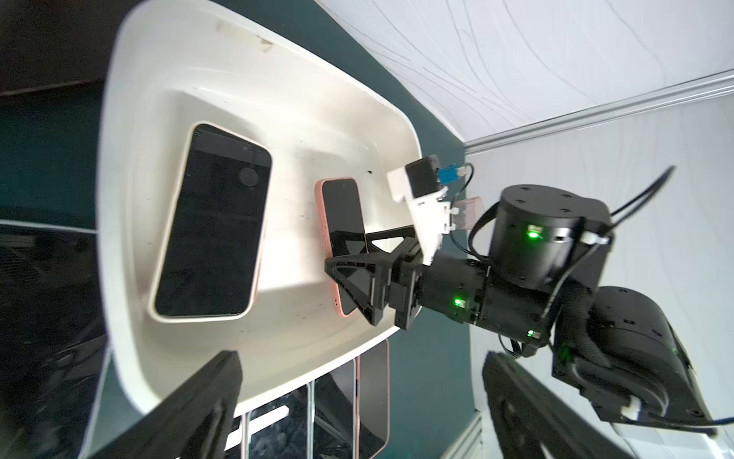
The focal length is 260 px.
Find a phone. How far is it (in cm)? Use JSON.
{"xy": [207, 284], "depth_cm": 20.4}
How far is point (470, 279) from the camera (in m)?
0.224
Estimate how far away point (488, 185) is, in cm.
76.0
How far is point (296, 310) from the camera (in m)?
0.303
